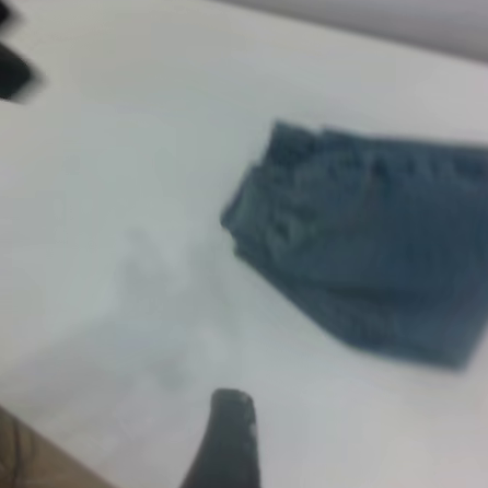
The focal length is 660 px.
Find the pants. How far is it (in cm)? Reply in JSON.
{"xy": [395, 252], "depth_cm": 57.7}
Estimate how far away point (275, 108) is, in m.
0.747
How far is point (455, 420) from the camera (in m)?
0.537
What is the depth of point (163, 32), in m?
0.865
